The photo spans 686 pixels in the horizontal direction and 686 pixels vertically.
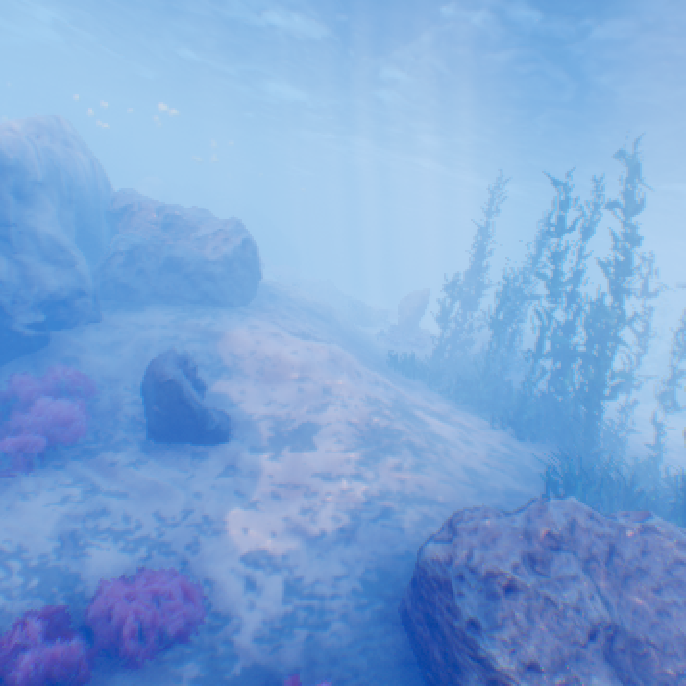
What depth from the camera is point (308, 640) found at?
908 cm

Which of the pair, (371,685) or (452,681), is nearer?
(452,681)

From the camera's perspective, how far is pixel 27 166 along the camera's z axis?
16.8m

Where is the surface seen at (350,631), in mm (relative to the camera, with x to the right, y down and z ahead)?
(106, 3783, 9201)

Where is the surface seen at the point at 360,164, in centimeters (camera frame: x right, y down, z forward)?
(169, -1772, 5799)

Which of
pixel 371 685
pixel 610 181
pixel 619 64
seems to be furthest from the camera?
pixel 610 181

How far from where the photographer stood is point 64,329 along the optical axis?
631 inches

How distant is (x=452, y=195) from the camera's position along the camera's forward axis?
61769mm

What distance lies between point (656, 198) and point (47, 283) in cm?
3832

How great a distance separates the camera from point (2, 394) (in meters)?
13.3

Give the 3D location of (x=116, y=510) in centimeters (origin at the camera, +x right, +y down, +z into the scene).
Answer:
(-375, 263, 1084)

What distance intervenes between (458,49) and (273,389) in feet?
54.5

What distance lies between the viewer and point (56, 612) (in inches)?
350

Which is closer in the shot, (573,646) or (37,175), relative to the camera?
(573,646)

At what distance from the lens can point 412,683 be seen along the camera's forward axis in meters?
8.41

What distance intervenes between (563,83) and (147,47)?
25.4 metres

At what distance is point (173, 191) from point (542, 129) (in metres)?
36.4

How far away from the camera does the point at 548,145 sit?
3371 cm

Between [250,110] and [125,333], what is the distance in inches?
1382

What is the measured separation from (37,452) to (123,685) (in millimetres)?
5157

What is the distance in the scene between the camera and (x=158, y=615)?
29.3 feet

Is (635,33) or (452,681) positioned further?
(635,33)

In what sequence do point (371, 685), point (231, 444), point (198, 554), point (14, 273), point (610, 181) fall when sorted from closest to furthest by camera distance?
point (371, 685) → point (198, 554) → point (231, 444) → point (14, 273) → point (610, 181)
